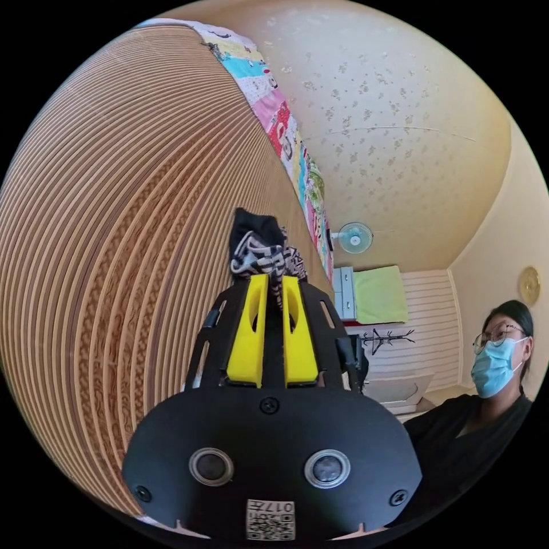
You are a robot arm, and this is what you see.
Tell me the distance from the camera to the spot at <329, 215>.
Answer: The distance from the camera to the spot at <329, 215> comes out to 1.82 meters.
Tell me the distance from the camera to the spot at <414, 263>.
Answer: The distance from the camera to the spot at <414, 263> comes out to 2.46 meters.
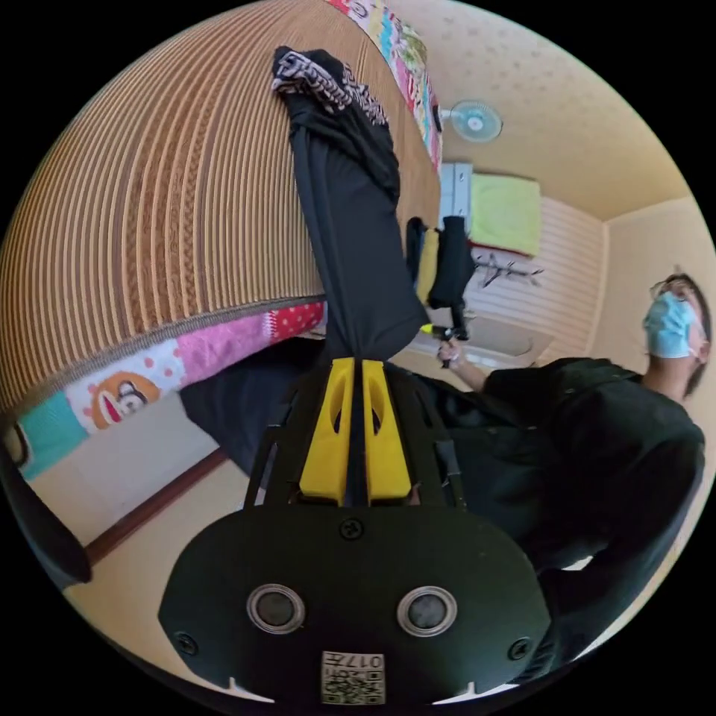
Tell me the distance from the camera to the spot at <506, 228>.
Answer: The distance from the camera to the spot at <506, 228> comes out to 1.91 meters.
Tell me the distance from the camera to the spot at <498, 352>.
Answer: The distance from the camera to the spot at <498, 352> comes out to 2.58 meters.
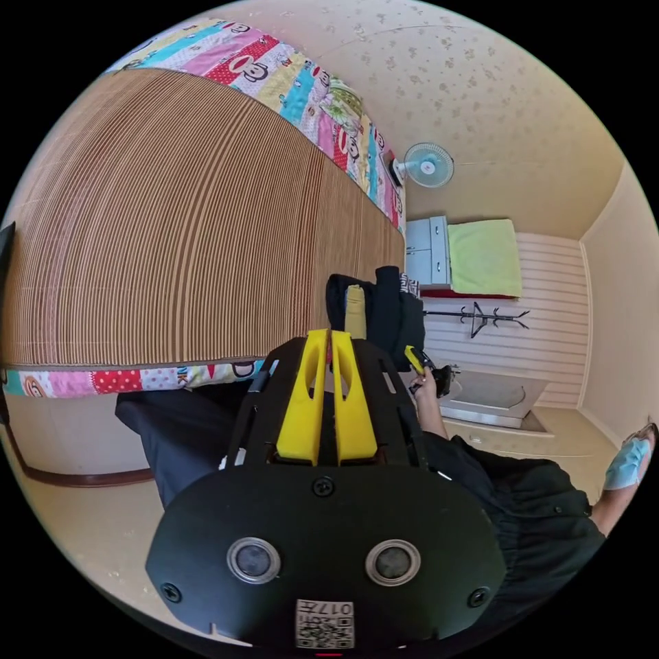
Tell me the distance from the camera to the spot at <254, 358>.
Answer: The distance from the camera to the spot at <254, 358> comes out to 0.50 meters.
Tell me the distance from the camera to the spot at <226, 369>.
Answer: The distance from the camera to the spot at <226, 369> comes out to 0.44 meters.
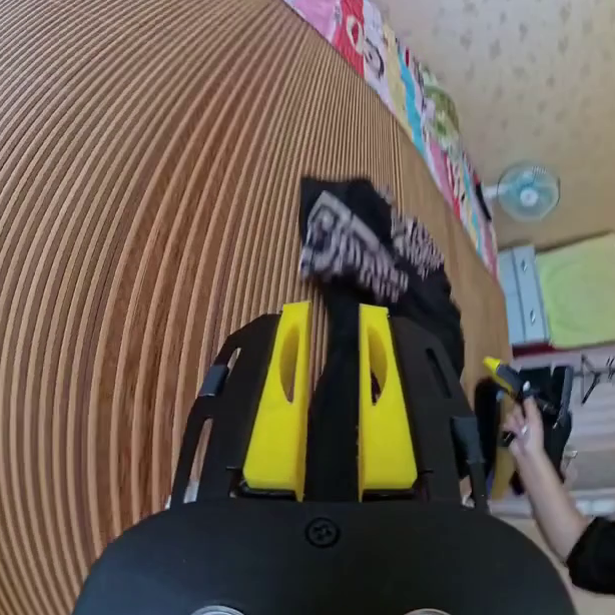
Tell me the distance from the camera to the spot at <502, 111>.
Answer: The distance from the camera to the spot at <502, 111> comes out to 1.12 meters.
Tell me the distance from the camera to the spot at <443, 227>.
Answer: The distance from the camera to the spot at <443, 227> comes out to 0.72 meters.
